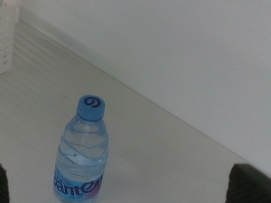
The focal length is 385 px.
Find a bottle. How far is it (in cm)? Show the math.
Position in the image: (80, 158)
Endpoints: (58, 146), (107, 156)
Apparent size = sqrt((107 - 58)^2 + (156 - 146)^2) = 50 px
Actual size: about 6.2 cm
Distance from the camera = focal length * actual size / apparent size = 385 * 6.2 / 50 = 47.7 cm
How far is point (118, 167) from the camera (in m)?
0.598
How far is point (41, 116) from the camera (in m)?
0.663
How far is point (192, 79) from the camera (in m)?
0.644
